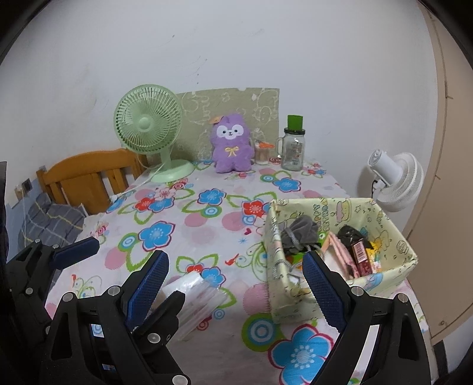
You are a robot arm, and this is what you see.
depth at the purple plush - 57.7 cm
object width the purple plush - 12.4 cm
